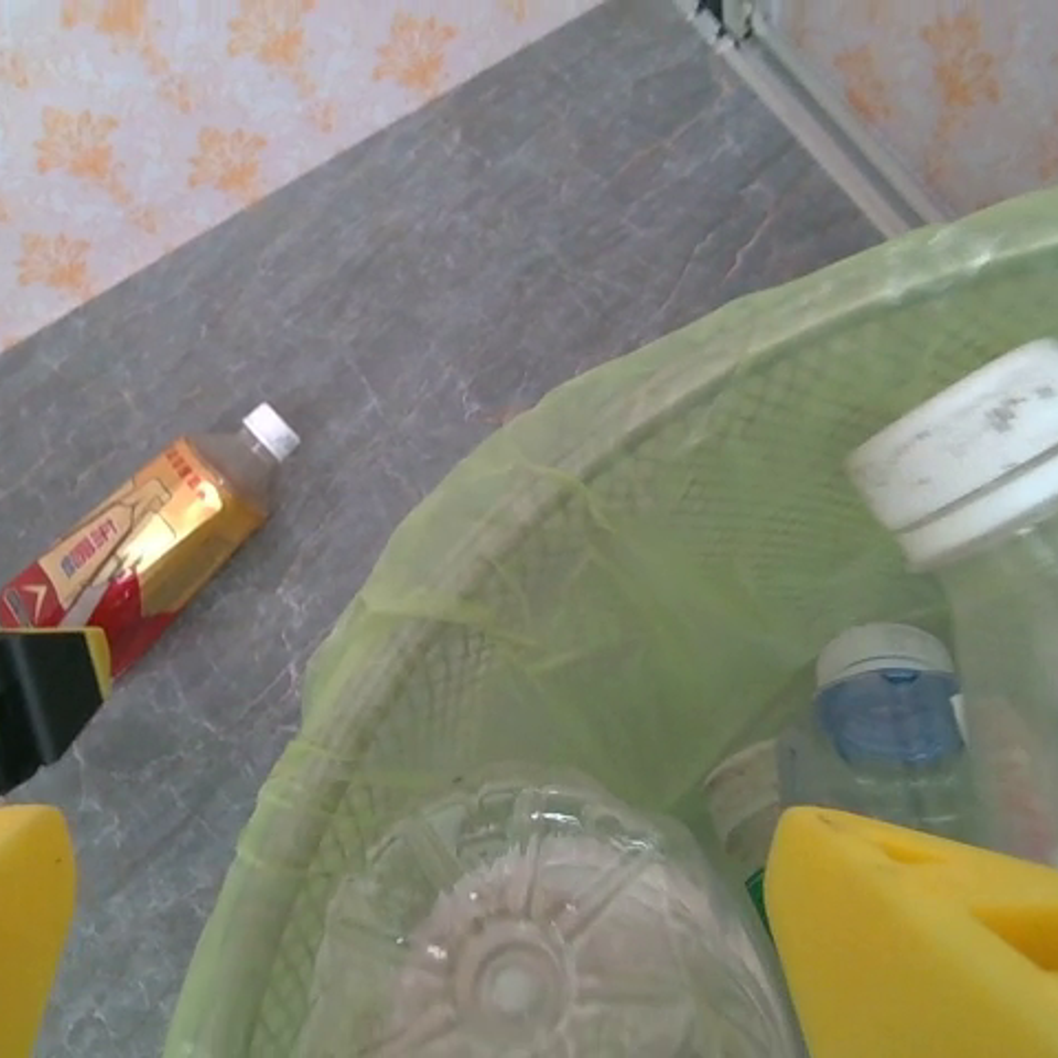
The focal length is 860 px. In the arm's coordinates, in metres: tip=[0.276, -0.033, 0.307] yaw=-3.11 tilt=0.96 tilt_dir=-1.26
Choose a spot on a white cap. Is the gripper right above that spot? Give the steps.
White cap: at (267, 428)
Spot straight below the gripper: (695, 915)
Gap right in the picture ≈ -0.184 m
Gap up in the picture ≈ 0.238 m
Picture right, in the arm's axes = (cos(yaw), sin(yaw)) = (cos(-3.11), sin(-3.11)) = (-1.000, -0.032)
Picture up, in the arm's axes = (-sin(yaw), cos(yaw)) = (0.032, -1.000)
Move = gap right × picture right + gap up × picture up = -0.184 × (-1.000, -0.032) + 0.238 × (0.032, -1.000) = (0.192, -0.232) m
Goal = tip + move = (0.276, -0.033) + (0.192, -0.232) = (0.468, -0.265) m
Length of the move = √(0.192² + (-0.232)²) = 0.301 m
Lined up (within 0.02 m)? 0.301 ≥ 0.02, so no
